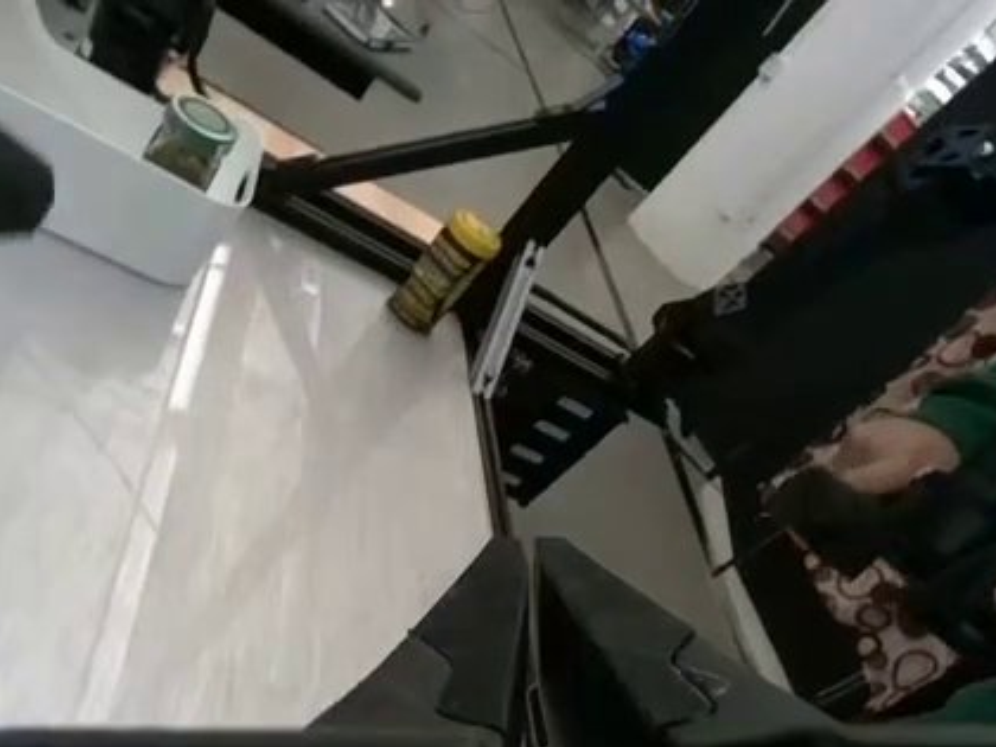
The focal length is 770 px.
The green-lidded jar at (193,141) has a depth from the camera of 46 cm.
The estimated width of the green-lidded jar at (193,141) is 4 cm.
